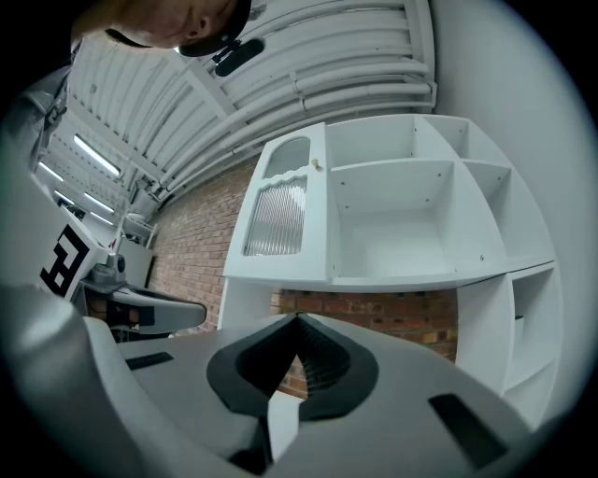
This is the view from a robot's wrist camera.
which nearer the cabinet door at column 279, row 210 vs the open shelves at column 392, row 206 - The cabinet door
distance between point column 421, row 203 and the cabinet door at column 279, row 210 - 53.7 cm
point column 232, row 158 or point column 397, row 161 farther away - Point column 232, row 158
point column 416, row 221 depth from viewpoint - 46.0 cm
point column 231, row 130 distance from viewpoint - 117.0 cm
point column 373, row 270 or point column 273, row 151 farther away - Point column 273, row 151
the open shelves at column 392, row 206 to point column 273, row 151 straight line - 55.1 cm
